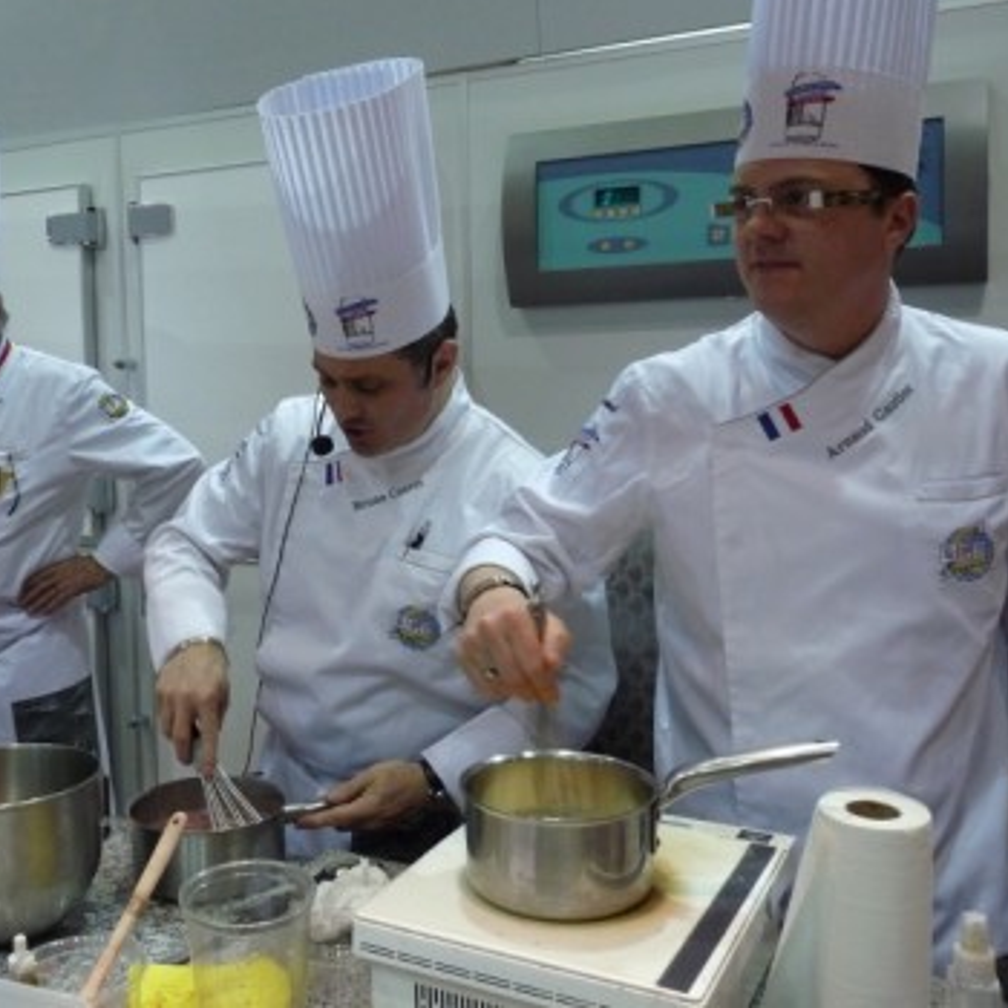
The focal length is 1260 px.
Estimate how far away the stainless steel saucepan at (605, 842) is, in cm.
89.8
